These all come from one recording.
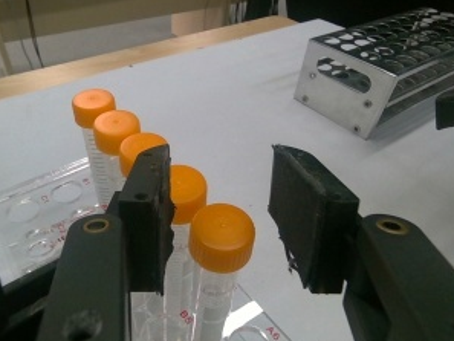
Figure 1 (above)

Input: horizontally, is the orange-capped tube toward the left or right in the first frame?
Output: left
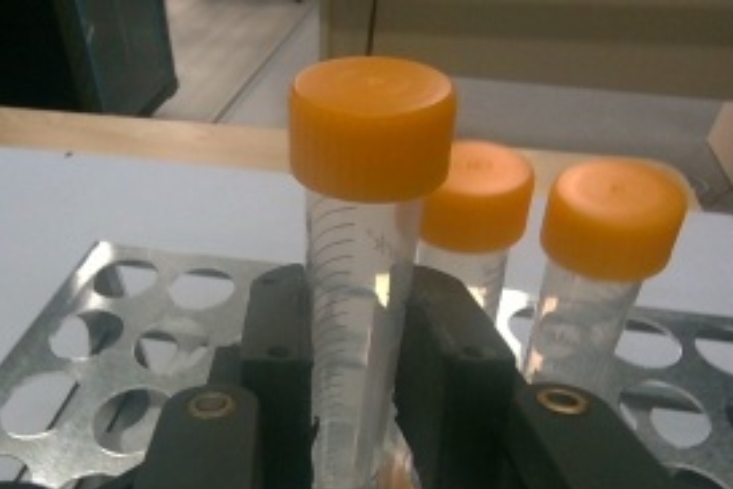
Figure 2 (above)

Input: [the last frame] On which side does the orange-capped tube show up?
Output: right
